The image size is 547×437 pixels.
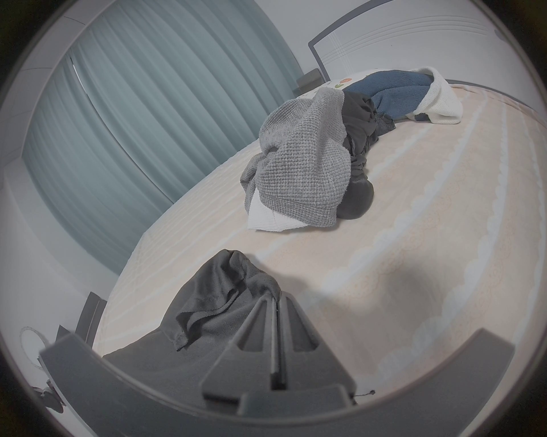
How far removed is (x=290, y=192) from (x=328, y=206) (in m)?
0.035

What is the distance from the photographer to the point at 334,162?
12.5 cm

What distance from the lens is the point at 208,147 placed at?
112.8 cm

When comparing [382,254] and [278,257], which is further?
[278,257]

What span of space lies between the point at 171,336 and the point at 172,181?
1.397 m

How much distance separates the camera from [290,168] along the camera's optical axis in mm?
123

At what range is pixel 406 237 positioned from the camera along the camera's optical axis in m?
0.100

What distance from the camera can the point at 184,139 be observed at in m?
1.033

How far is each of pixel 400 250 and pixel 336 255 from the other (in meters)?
0.056

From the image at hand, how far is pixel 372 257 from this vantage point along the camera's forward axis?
0.109m

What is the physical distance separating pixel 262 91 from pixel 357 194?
4.641 feet

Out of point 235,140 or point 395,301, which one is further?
point 235,140

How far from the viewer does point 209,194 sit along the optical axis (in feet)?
1.698

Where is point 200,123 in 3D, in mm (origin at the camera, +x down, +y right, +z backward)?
(-784, -607, -1013)

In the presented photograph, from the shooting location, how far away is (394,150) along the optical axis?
0.178 m

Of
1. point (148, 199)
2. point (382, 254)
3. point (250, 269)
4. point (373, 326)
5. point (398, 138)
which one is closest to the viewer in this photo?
point (373, 326)

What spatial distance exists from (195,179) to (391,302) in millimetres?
1451

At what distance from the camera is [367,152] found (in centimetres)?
20.8

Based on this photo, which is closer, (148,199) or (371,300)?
(371,300)

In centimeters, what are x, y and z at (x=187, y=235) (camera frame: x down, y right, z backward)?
(4.6, -23.1, -35.8)

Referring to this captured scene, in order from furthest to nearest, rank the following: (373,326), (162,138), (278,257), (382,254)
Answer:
(162,138) > (278,257) > (382,254) > (373,326)

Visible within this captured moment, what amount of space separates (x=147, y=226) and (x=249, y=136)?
1.384 metres

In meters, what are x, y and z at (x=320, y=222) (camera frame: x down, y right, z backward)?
(0.003, 0.043, -0.131)
